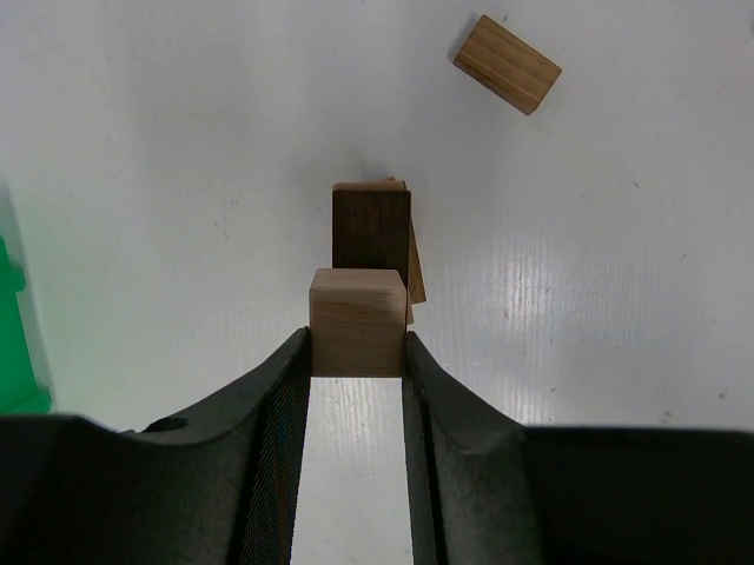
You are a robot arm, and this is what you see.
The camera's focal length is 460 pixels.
What's the camera's distance to the light tan cube at pixel column 357, row 305? Report lengths in metres.
Answer:
Close to 0.146 m.
Give your best guess for how wide the light tan cube at pixel column 357, row 305 is. Report lengths in metres.
Answer:
I'd say 0.030 m.
